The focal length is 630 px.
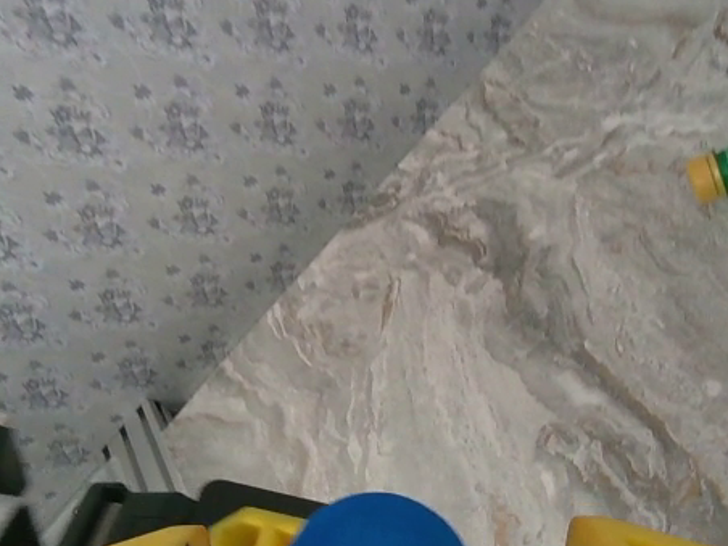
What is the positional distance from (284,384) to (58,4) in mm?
347

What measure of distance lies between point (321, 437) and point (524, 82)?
0.363 m

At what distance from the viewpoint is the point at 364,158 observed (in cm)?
67.4

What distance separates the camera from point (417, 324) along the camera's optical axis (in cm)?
51.6

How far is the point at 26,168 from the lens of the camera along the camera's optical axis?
0.514 metres

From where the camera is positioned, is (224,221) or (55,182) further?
(224,221)

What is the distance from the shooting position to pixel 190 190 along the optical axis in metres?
0.594

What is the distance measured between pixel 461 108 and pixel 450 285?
7.58 inches

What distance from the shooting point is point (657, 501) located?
353 millimetres

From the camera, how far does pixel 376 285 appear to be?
56.5cm

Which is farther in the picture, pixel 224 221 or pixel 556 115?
pixel 224 221

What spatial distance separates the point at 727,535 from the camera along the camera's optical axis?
12.81 inches

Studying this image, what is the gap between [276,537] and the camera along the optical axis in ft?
0.543

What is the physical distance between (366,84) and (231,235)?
0.201 metres

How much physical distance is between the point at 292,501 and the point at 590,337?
306 millimetres

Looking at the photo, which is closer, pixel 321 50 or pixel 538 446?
pixel 538 446

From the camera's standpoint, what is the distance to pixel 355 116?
643 millimetres

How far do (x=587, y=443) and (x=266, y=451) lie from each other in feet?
0.920

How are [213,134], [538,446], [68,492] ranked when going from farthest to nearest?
1. [68,492]
2. [213,134]
3. [538,446]

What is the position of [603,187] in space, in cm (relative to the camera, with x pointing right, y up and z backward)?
(18.2, 6.5, -47.6)

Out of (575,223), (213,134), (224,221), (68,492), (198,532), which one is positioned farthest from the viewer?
(68,492)

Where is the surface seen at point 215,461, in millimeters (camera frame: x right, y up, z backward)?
(-138, -175, -578)

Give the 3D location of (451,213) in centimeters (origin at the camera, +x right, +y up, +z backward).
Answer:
(7.7, 5.1, -55.3)
